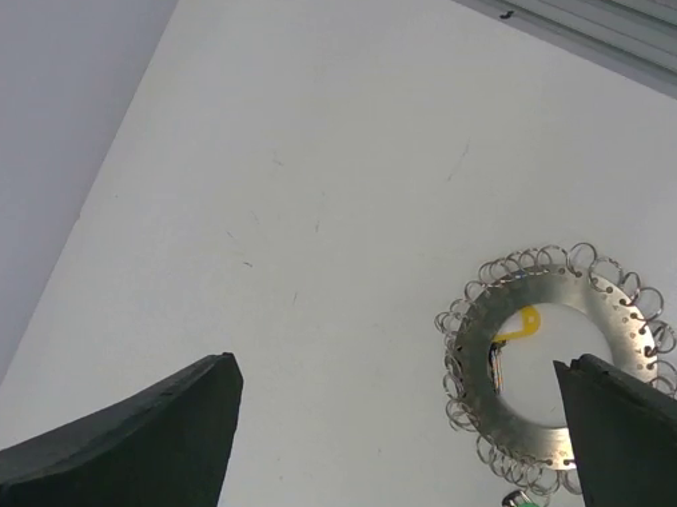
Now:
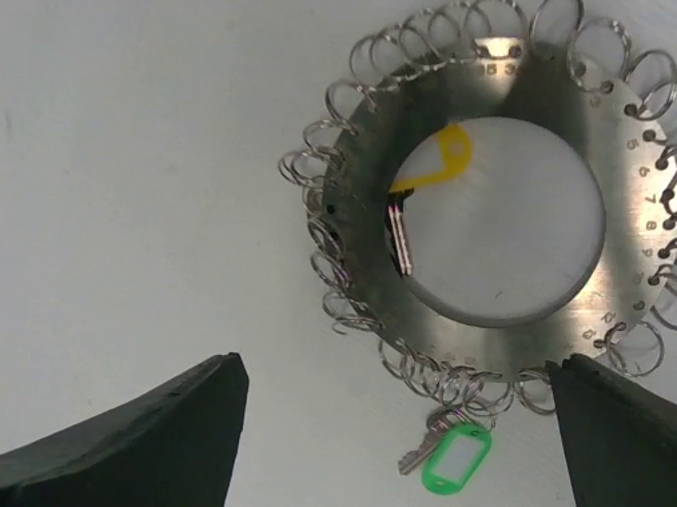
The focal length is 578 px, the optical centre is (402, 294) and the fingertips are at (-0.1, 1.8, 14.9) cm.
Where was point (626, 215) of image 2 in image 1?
[625, 360]
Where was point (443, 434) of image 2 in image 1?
out of view
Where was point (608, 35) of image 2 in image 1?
[610, 265]
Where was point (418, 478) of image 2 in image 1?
out of view
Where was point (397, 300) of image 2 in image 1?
[491, 407]
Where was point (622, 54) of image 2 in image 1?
[618, 275]
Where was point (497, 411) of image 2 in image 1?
[549, 493]
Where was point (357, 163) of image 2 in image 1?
[476, 323]
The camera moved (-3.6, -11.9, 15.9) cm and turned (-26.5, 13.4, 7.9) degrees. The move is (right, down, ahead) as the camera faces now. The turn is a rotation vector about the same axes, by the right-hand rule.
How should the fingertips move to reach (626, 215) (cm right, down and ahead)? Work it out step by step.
Match in image 1: (625, 360)
Lens distortion: small
Without the rotation = (625, 360) rotated by (26.5, -13.4, -7.9) degrees = (476, 65)
Parallax in x = 476 - 626 = -150 px
Pixels from centre = 476 - 402 = 74 px
Depth = (focal length * move right - pixels from centre * move ahead) / parallax = (578 * (-3.6) - 74 * 15.9) / (-150) = (-2080.8 - 1176.6) / (-150) = -3257.4 / (-150) = 21.7 cm
Right of the camera = (x - centre x) * depth / focal length = (626 - 402) * 21.7 / 578 = 8.4 cm
Down from the camera = (y - centre y) * depth / focal length = (215 - 294) * 21.7 / 578 = -3.0 cm
From the fingertips = (right, down, depth) - fingertips = (8.4, -3.0, 21.7) - (-0.1, 1.8, 14.9) = (8.5, -4.8, 6.8) cm
Would closing now pinch that exact spot? no
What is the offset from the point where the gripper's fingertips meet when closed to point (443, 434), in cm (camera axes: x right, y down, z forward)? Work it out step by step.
Match in image 1: out of view, so can't triangulate
Depth by eye ~ 28.1 cm
Right of the camera = (x - centre x) * depth / focal length = (443 - 402) * 28.1 / 578 = 2.0 cm
Down from the camera = (y - centre y) * depth / focal length = (434 - 294) * 28.1 / 578 = 6.8 cm
From the fingertips = (right, down, depth) - fingertips = (2.0, 6.8, 28.1) - (-0.1, 1.8, 14.9) = (2.1, 5.0, 13.2) cm
Would closing now pinch that exact spot? no
